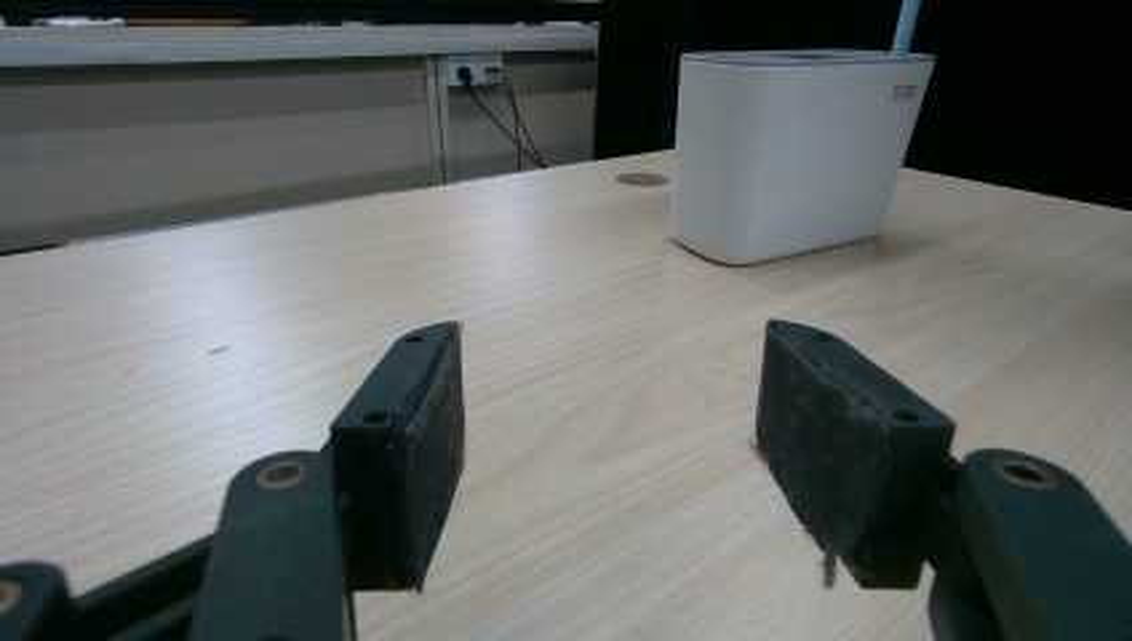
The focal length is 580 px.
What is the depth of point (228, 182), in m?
1.377
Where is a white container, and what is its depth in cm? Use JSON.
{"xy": [796, 121], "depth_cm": 30.8}
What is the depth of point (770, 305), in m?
0.303
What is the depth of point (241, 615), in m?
0.048
